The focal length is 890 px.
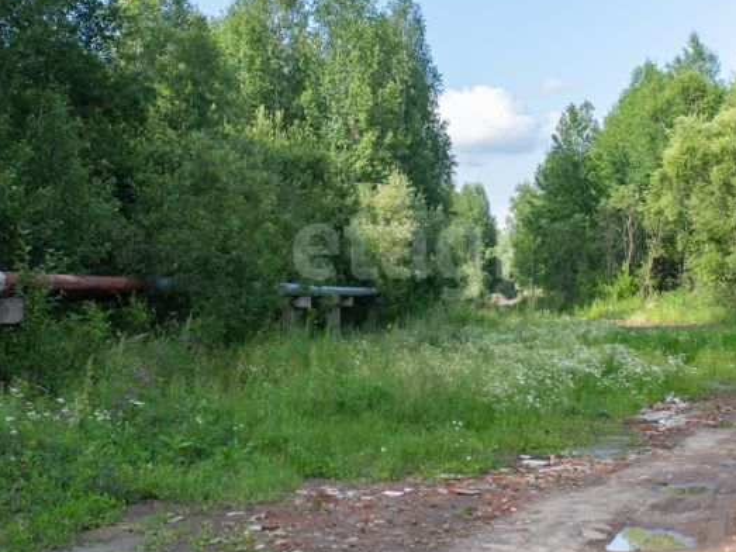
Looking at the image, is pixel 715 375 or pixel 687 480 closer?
pixel 687 480

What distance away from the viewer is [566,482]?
334 inches

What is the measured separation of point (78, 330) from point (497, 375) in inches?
233

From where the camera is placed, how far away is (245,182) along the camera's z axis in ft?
61.3

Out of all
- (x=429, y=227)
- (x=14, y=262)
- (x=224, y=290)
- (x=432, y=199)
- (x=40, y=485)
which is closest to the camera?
(x=40, y=485)

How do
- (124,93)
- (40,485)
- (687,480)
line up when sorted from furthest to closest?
(124,93)
(687,480)
(40,485)

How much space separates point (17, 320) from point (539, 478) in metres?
6.77

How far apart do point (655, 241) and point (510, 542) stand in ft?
163

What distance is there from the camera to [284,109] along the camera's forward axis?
4859 cm

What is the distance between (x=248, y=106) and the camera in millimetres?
44847

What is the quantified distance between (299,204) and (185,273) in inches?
544

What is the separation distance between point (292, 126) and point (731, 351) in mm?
27496

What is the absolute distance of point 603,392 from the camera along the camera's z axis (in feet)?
47.1

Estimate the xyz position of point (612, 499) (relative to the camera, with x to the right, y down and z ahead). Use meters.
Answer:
(2.10, 1.91, 7.59)

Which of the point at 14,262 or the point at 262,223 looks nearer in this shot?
the point at 14,262

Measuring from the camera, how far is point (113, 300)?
1597 centimetres

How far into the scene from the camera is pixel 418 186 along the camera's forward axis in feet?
151

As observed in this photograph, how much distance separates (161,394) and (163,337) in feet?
14.2

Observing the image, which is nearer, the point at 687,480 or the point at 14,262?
the point at 687,480

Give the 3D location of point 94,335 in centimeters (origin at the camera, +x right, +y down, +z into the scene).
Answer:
(-358, 78, 1187)

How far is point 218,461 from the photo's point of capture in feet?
27.5

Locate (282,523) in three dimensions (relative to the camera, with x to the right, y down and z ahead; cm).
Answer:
(-64, 185, 675)

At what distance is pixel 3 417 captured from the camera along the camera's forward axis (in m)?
7.67
